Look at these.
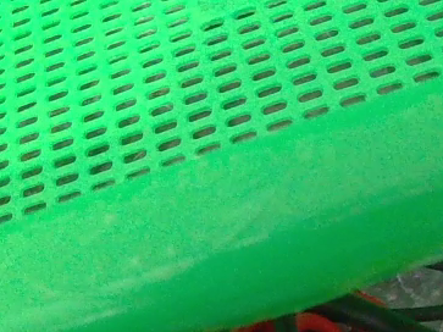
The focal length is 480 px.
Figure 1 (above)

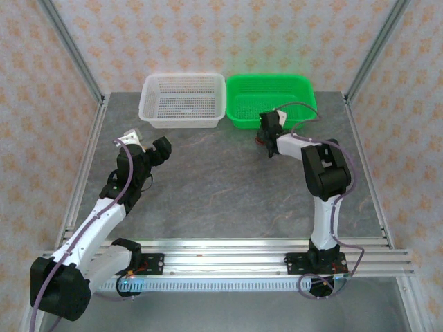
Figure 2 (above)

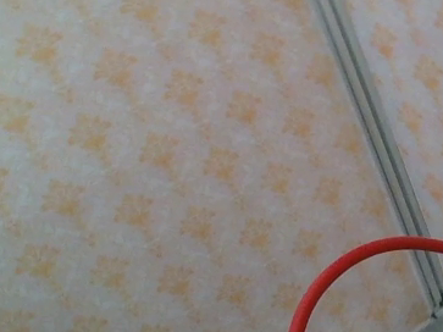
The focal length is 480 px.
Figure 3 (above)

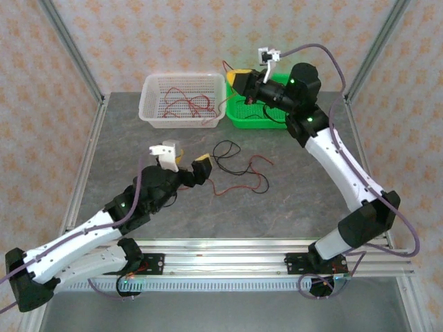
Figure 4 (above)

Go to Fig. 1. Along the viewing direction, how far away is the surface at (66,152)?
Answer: 6.5 inches
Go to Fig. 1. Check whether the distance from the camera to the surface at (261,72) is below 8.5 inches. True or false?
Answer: true
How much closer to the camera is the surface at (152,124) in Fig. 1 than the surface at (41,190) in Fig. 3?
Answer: 20.1 inches
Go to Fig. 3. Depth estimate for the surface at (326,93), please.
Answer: 30.2 inches
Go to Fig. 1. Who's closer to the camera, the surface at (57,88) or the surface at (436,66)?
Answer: the surface at (436,66)
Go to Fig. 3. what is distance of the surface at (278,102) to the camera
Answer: 29.5 inches
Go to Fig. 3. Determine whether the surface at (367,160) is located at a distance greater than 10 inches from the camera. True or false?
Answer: true
